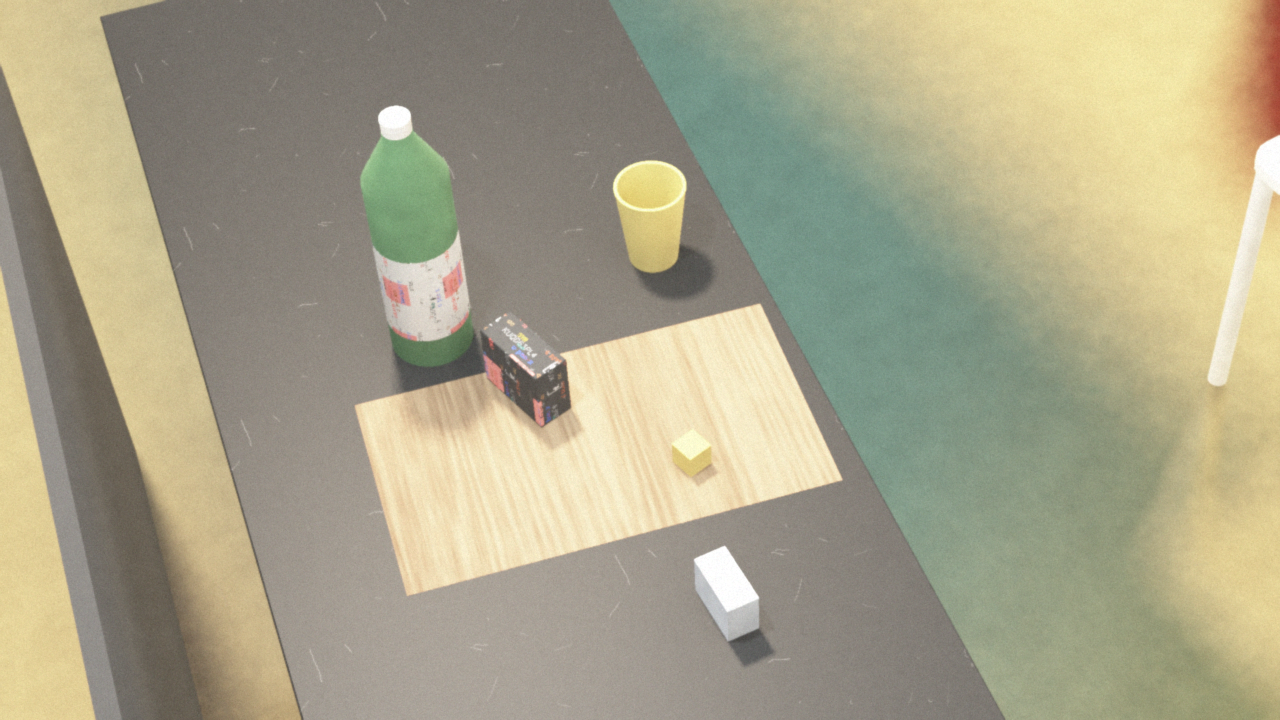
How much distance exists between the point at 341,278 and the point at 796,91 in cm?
156.4

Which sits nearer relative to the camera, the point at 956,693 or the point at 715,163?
the point at 956,693

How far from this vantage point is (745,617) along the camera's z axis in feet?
6.458

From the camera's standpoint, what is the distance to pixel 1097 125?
3.623m

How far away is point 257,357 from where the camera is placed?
2.251 m

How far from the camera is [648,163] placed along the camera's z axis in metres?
2.273

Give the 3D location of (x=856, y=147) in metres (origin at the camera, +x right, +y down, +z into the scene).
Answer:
(0.369, -0.362, 3.613)

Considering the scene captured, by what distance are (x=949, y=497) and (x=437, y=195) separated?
1.277m

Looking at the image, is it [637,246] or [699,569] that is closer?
[699,569]

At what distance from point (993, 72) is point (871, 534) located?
184.1 centimetres

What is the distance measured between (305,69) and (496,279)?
1.442ft

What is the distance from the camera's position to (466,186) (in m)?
2.412

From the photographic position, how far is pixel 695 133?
3655mm

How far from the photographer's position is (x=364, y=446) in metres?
2.163

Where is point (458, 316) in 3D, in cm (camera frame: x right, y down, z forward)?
(-18.8, -4.5, 220.0)

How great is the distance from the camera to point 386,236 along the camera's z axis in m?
2.095

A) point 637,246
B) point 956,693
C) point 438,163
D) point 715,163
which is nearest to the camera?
point 956,693

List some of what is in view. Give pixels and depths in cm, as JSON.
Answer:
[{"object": "cup", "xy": [651, 213], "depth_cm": 222.7}, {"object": "cube", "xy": [691, 453], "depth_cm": 210.1}]
